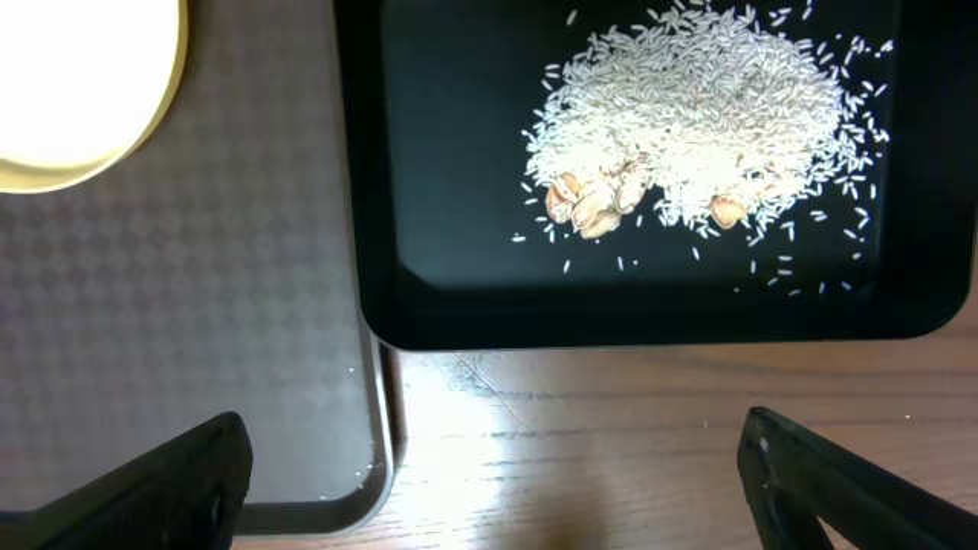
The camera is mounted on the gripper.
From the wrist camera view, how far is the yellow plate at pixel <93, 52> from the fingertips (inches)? Roughly 11.9 inches.
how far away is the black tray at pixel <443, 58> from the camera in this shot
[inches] I'd estimate 9.8 inches.
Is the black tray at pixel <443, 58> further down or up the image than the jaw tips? The black tray at pixel <443, 58> is further up in the image.
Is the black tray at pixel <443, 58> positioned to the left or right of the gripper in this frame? Hmm, left.
